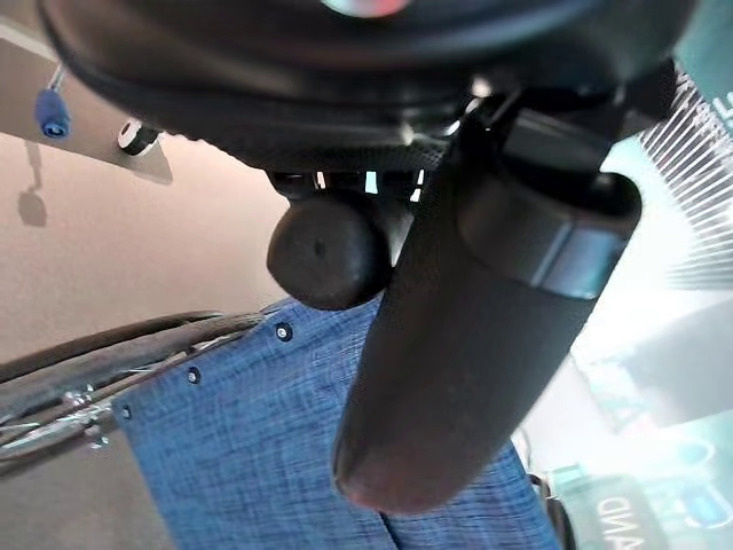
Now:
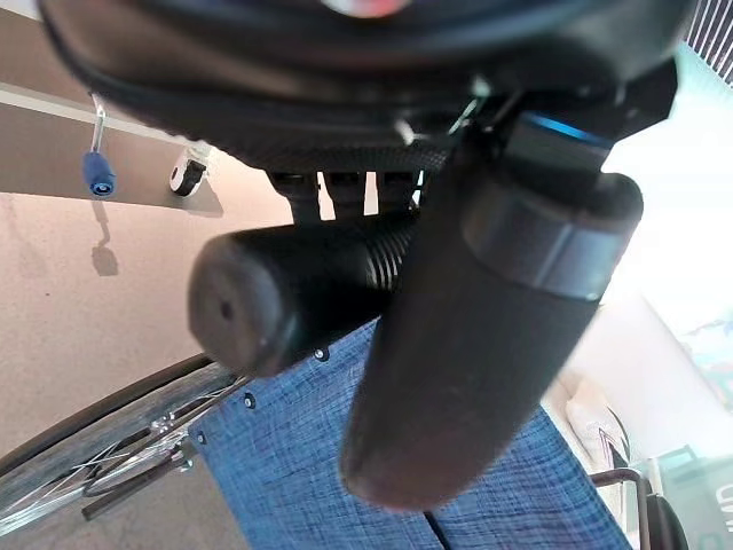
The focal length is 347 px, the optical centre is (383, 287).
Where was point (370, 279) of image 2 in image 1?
moved
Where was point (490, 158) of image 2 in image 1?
on the gripper
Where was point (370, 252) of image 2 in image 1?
moved
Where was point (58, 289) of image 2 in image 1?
out of view
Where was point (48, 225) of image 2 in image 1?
out of view
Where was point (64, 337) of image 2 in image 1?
out of view
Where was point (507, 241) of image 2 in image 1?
on the gripper
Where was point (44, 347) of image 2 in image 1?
out of view
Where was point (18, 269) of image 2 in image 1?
out of view
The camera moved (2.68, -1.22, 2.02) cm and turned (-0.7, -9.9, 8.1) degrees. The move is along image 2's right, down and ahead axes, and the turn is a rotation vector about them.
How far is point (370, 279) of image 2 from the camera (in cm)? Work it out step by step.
Same point in image 1: it moved, so can't triangulate
Estimated depth ~ 6.5 cm
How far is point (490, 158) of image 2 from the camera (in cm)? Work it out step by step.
Same point in image 1: it moves with the camera, so can't triangulate
Estimated depth ~ 4.6 cm
